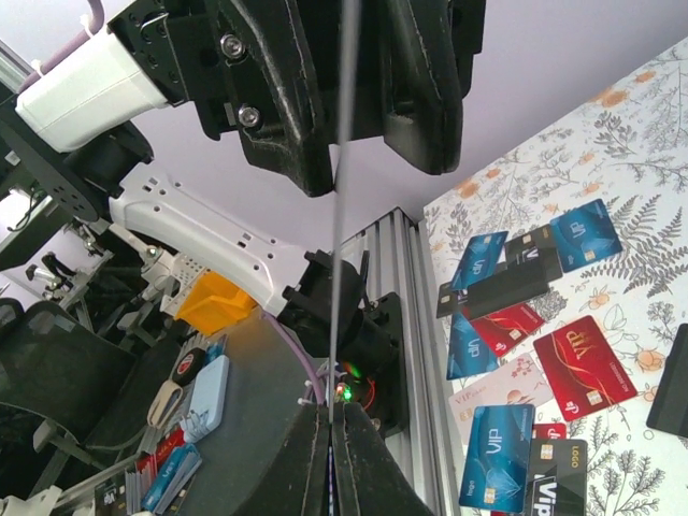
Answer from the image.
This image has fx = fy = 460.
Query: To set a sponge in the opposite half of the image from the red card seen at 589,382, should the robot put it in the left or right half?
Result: left
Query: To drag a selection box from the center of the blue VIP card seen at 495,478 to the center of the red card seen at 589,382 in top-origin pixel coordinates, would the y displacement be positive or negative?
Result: negative
